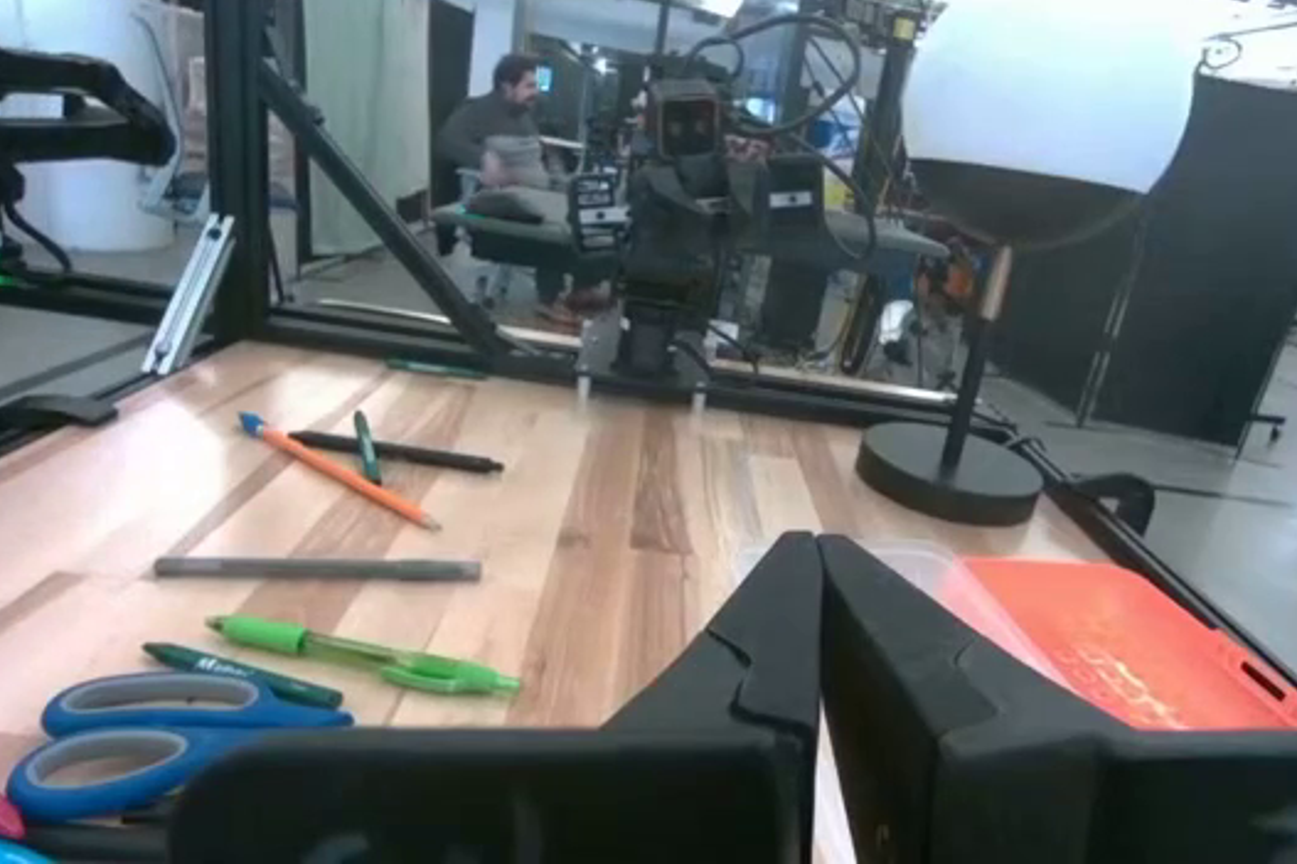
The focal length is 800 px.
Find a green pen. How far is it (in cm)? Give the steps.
Location: (422, 670)
Edges: (211, 626), (514, 690)
Size in the image = sqrt((514 - 211)^2 + (690 - 626)^2) = 310 px
Actual size: about 13.5 cm
Distance from the camera = focal length * actual size / size in the image = 800 * 13.5 / 310 = 34.8 cm
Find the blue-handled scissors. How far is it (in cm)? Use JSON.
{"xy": [114, 717], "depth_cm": 28.5}
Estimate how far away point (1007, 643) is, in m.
0.405
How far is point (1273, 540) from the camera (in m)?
3.144
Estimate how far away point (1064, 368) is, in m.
4.239
